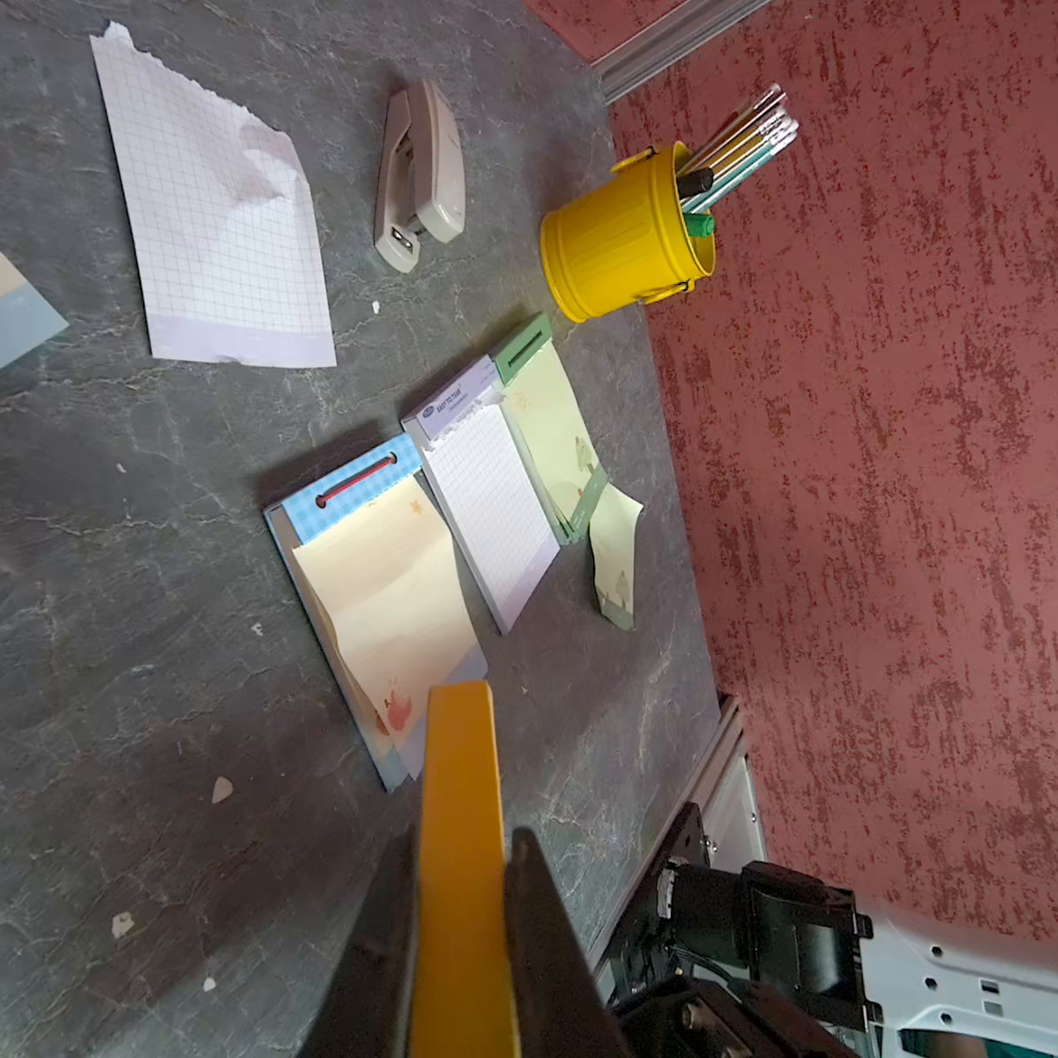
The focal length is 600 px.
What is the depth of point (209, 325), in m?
0.253
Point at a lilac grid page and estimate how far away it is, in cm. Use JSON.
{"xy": [211, 174], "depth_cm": 25.9}
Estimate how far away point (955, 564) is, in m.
0.611
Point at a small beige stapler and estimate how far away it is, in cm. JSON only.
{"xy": [422, 174], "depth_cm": 32.7}
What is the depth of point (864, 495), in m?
0.647
